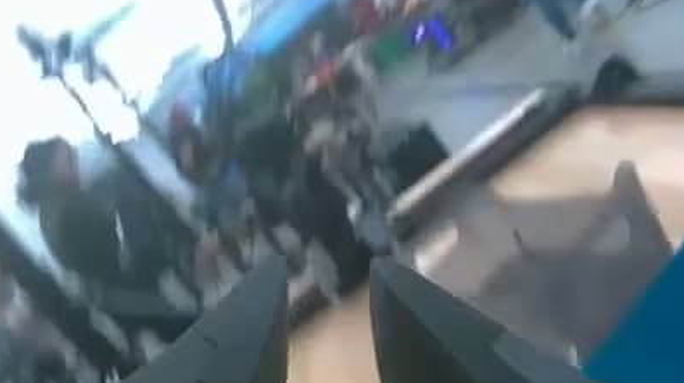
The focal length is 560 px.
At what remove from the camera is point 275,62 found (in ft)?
9.212

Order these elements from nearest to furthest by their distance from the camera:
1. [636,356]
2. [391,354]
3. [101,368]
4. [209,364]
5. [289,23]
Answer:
1. [209,364]
2. [391,354]
3. [636,356]
4. [101,368]
5. [289,23]

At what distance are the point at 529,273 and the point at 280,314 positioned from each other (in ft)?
1.586

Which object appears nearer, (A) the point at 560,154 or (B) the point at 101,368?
(A) the point at 560,154

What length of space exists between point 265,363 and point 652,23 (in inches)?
173.23

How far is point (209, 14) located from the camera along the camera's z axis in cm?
278.9

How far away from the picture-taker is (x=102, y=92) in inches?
102.41

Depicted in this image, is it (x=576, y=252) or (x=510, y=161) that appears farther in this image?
(x=510, y=161)

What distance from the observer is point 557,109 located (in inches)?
30.76

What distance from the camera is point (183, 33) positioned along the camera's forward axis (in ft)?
9.015

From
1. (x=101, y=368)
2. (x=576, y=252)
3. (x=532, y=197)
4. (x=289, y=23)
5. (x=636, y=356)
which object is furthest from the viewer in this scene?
(x=289, y=23)

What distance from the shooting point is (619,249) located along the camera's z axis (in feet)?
1.506

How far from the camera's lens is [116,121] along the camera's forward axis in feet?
8.536

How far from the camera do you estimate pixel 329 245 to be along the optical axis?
30.72 inches

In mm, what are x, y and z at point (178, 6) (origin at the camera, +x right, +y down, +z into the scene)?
(-827, -939, 2759)

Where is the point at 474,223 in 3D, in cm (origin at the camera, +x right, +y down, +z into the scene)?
(12.5, 3.1, 55.5)

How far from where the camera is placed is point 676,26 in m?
3.512

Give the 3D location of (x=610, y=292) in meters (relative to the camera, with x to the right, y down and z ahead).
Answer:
(0.196, 0.074, 0.434)

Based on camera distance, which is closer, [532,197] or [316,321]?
[532,197]

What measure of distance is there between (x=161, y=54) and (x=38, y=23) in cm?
60.1

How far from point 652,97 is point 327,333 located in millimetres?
454

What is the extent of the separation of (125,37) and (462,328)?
292.4cm

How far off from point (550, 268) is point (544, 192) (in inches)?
6.00
